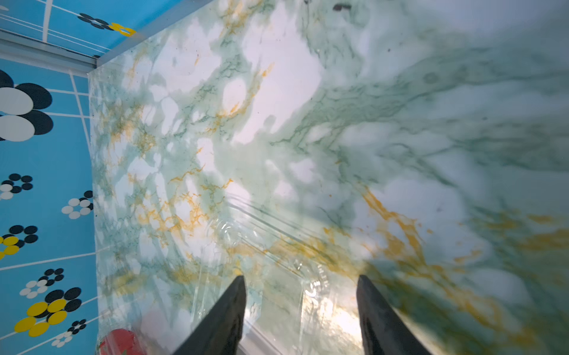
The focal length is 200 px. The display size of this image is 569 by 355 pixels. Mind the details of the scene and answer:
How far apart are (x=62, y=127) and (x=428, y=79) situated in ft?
2.20

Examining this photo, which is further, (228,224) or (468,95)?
(228,224)

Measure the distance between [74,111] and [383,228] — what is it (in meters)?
0.66

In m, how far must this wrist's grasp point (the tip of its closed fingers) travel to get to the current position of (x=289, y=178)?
0.05

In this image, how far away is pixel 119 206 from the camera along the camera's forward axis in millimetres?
307

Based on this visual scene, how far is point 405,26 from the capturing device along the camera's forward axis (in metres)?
0.08

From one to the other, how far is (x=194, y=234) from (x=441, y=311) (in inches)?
7.25

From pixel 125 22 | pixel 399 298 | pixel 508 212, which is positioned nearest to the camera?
pixel 508 212

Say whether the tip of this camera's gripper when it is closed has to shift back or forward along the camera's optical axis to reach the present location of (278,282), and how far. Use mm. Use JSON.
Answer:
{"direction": "forward", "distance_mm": 31}

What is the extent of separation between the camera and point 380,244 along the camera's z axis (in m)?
0.09

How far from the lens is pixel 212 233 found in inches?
6.59

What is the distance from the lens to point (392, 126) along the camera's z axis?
0.285 feet

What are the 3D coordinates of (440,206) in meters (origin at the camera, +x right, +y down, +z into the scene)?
(0.057, 0.012, 0.078)

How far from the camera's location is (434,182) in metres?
0.08

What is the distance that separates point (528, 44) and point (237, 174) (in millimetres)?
148

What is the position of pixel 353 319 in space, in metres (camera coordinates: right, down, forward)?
(0.029, 0.068, 0.099)

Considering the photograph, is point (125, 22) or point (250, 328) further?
point (125, 22)

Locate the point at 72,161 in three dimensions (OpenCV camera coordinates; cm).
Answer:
(-50.8, -2.7, 45.3)

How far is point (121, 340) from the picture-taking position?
29.5 cm

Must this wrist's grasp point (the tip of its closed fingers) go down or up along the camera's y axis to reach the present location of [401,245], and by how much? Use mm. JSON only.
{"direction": "up", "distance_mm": 22}

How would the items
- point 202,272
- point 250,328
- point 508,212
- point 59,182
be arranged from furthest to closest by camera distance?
point 59,182 → point 202,272 → point 250,328 → point 508,212

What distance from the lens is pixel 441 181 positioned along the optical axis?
78 mm

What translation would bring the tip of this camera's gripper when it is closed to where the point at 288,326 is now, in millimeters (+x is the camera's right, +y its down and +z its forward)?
(-5, 38, 28)

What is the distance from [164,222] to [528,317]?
0.877 ft

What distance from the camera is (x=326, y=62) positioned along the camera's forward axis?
103mm

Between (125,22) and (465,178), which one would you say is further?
(125,22)

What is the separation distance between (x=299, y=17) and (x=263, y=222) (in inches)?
4.57
